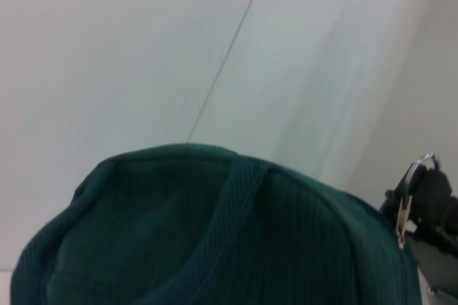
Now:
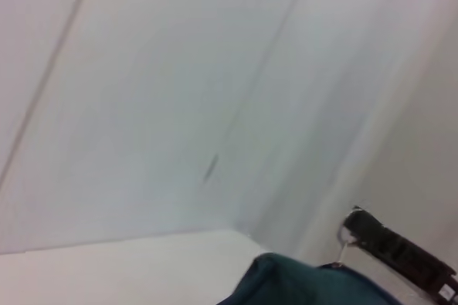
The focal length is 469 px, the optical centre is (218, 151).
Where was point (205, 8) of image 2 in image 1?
[149, 0]
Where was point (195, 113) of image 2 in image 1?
[143, 119]
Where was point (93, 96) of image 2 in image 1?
[22, 78]
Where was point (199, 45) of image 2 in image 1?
[145, 41]
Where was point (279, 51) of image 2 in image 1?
[232, 65]
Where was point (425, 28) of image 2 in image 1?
[377, 69]
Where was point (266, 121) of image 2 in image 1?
[223, 142]
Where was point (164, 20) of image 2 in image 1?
[104, 5]
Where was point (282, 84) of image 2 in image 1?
[237, 103]
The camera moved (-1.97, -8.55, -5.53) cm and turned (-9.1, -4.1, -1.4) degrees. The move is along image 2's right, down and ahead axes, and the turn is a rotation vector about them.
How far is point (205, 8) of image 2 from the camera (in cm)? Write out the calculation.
Same point in image 1: (149, 0)
Lens distortion: small
Without the rotation = (149, 0) rotated by (9.1, 4.1, 1.4) degrees = (184, -87)
Parallax in y = -87 − 8 = -95 px
Pixels from centre = -87 − 151 = -238 px
Depth = (focal length × move down − pixels from centre × move ahead) / parallax = (469 × (-8.55) − (-238) × (-5.53)) / (-95) = (-4009.95 − 1316.14) / (-95) = -5326.09 / (-95) = 56.1 cm
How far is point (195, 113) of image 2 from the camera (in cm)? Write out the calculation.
Same point in image 1: (143, 119)
Lens distortion: small
Without the rotation = (143, 119) rotated by (9.1, 4.1, 1.4) degrees = (178, 42)
Parallax in y = 42 − 113 = -71 px
Pixels from centre = 42 − 151 = -109 px
Depth = (focal length × move down − pixels from centre × move ahead) / parallax = (469 × (-8.55) − (-109) × (-5.53)) / (-71) = (-4009.95 − 602.77) / (-71) = -4612.72 / (-71) = 65.0 cm
